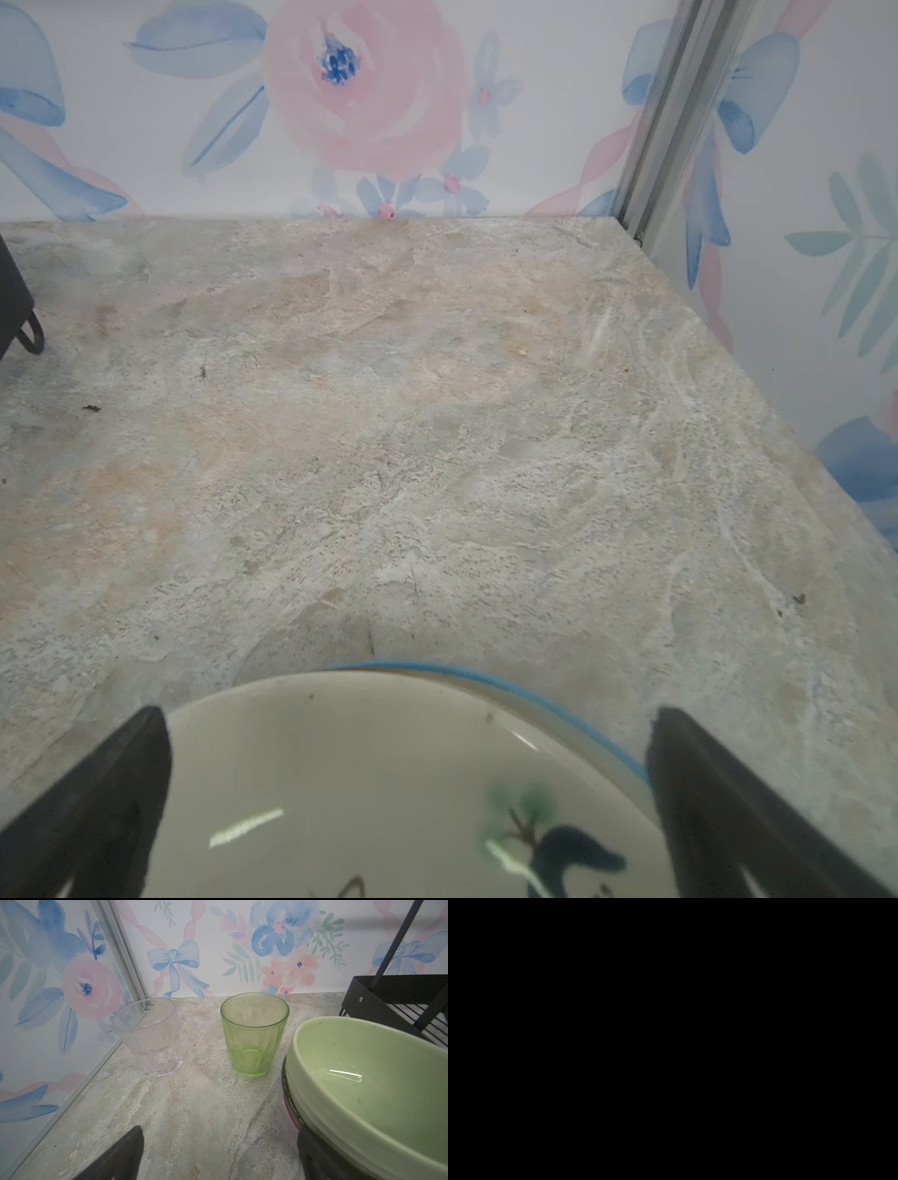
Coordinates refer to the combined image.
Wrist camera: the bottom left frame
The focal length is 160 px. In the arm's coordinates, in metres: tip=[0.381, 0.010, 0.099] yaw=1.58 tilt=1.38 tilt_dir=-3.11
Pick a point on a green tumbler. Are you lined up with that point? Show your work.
Green tumbler: at (253, 1033)
Spot straight below the gripper: (227, 1179)
Gap right in the image ~ 0.037 m
Gap up in the image ~ 0.095 m
Image right, in the arm's axes = (cos(yaw), sin(yaw)) = (cos(1.58), sin(1.58)) = (-0.009, 1.000)
Image up, in the arm's axes = (-sin(yaw), cos(yaw)) = (-1.000, -0.009)
Move = gap right * image right + gap up * image up = 0.037 * (-0.009, 1.000) + 0.095 * (-1.000, -0.009) = (-0.095, 0.036) m
New position = tip + move = (0.381, 0.010) + (-0.095, 0.036) = (0.286, 0.046) m
Length of the move = sqrt((-0.095)**2 + 0.036**2) = 0.102 m
Lined up (within 0.02 m)? 0.102 >= 0.02, so no
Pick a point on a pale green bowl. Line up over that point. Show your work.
Pale green bowl: at (363, 1084)
Spot straight below the gripper: (227, 1179)
Gap right in the image ~ 0.132 m
Gap up in the image ~ 0.049 m
Image right, in the arm's axes = (cos(yaw), sin(yaw)) = (cos(1.58), sin(1.58)) = (-0.009, 1.000)
Image up, in the arm's axes = (-sin(yaw), cos(yaw)) = (-1.000, -0.009)
Move = gap right * image right + gap up * image up = 0.132 * (-0.009, 1.000) + 0.049 * (-1.000, -0.009) = (-0.050, 0.132) m
New position = tip + move = (0.381, 0.010) + (-0.050, 0.132) = (0.331, 0.142) m
Length of the move = sqrt((-0.050)**2 + 0.132**2) = 0.141 m
Lined up before moving (within 0.02 m)? 0.141 >= 0.02, so no
